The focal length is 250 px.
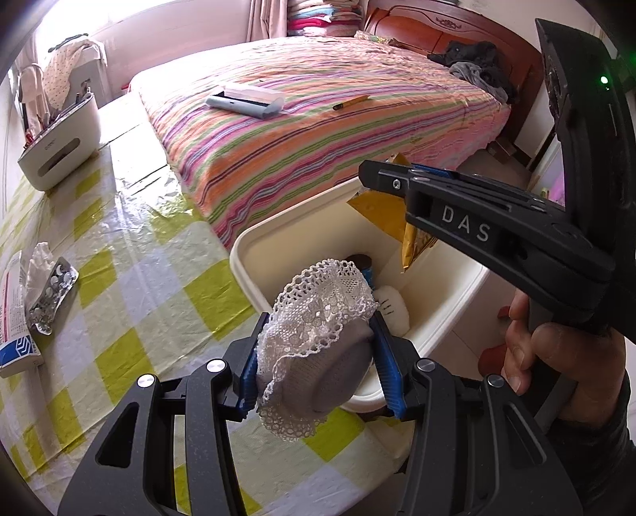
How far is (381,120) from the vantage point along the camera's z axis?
1.364 feet

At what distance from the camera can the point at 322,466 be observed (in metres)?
0.115

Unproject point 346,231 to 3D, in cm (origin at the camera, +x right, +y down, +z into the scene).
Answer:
(3.2, -3.5, 29.3)

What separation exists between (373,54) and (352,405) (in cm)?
136.8

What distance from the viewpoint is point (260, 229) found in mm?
204

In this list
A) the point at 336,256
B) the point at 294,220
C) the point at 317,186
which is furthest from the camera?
the point at 317,186

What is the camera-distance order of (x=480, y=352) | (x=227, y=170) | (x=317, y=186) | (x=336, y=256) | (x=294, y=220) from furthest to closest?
(x=480, y=352) → (x=317, y=186) → (x=336, y=256) → (x=227, y=170) → (x=294, y=220)

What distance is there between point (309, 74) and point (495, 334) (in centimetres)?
95.3

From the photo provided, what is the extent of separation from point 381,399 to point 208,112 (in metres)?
0.473

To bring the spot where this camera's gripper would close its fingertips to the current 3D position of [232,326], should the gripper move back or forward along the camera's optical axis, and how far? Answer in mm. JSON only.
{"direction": "forward", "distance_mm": 34}

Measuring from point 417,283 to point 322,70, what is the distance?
1.952ft

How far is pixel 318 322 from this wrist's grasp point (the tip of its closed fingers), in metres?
0.050

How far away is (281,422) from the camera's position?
81mm

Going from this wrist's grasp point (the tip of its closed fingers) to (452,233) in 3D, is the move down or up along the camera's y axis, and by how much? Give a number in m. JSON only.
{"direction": "up", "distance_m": 0.044}

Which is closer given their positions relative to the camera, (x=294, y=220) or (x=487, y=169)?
(x=294, y=220)

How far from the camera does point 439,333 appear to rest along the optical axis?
6.51 inches

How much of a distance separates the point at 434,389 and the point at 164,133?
20.49 inches

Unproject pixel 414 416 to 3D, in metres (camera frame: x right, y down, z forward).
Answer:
(0.030, 0.049, 0.062)

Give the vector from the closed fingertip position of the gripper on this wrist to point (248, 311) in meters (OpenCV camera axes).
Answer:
(-0.052, 0.003, 0.041)

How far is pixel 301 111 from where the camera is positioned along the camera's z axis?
351 millimetres

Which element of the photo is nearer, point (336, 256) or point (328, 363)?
point (328, 363)

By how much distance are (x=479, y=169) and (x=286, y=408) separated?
154.7cm

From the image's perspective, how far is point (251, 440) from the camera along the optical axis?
0.122 meters

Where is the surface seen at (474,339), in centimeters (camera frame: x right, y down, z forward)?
(48.4, 24.7, 62.5)

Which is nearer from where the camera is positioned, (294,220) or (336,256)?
(294,220)

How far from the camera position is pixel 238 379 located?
0.240ft

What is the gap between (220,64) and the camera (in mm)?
591
